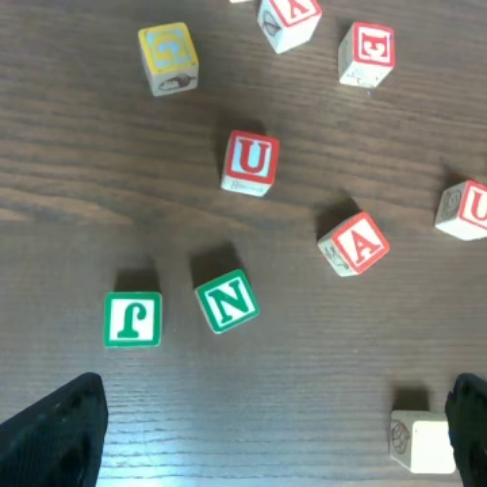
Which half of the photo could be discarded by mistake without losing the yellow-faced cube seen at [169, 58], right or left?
Right
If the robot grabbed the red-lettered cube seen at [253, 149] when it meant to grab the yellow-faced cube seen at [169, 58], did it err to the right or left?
Right
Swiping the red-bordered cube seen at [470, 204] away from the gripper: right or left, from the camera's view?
Right
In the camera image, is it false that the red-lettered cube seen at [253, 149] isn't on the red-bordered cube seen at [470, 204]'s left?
Yes
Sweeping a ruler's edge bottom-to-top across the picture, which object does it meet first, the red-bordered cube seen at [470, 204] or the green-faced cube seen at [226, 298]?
The green-faced cube
